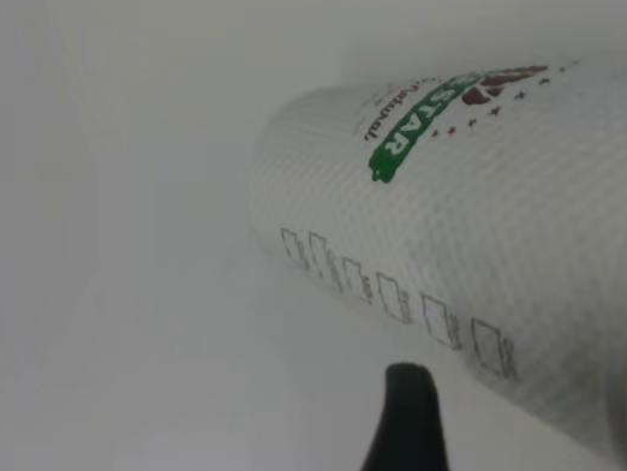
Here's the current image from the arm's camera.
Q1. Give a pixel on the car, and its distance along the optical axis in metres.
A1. The camera can't see the car from here.

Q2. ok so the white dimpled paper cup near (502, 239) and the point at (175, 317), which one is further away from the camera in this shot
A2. The point at (175, 317).

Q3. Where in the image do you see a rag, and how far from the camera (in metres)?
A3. This image doesn't seem to have a rag in it.

